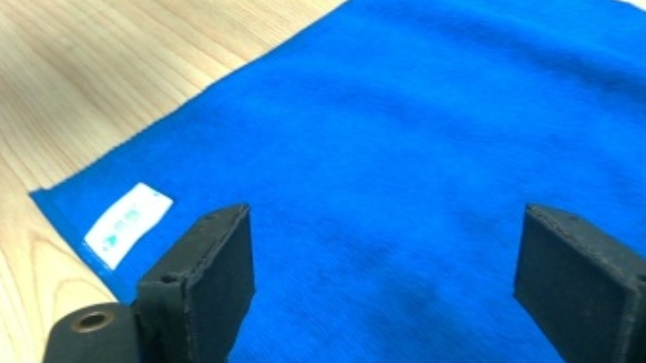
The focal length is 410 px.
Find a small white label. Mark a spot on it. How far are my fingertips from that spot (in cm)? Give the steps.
Where the fingertips would meet: at (383, 227), depth ≈ 11.2 cm
Small white label: at (133, 215), depth ≈ 17.5 cm
Forward = object depth - fingertip depth = 17.5 - 11.2 = 6.3 cm
Right of the fingertips ≈ -10.1 cm
Down from the fingertips ≈ -0.1 cm
Total distance = √(forward² + right² + down²) = √(6.3² + (-10.1)² + (-0.1)²) = 11.9 cm
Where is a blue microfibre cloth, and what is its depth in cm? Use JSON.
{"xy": [477, 94], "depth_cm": 20.1}
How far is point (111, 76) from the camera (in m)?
0.230
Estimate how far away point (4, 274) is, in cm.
16.7
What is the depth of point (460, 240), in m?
0.159
